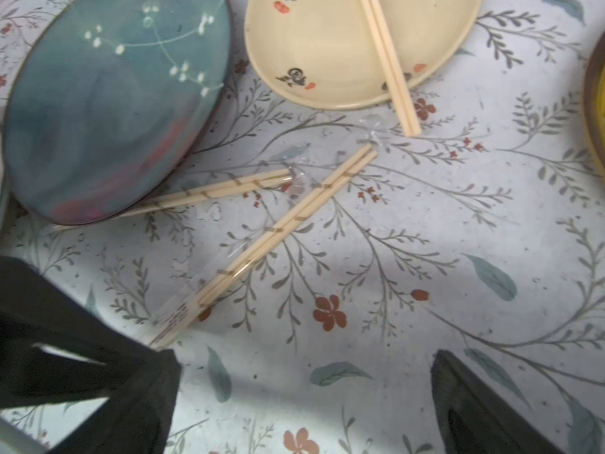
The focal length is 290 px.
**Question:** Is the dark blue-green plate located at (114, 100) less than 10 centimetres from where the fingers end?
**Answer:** Nope

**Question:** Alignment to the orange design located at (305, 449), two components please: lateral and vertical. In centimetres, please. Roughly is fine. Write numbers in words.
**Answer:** Left: zero centimetres; down: eight centimetres

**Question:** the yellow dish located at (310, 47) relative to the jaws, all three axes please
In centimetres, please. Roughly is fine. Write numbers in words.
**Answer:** Right: zero centimetres; up: nine centimetres; forward: seventeen centimetres

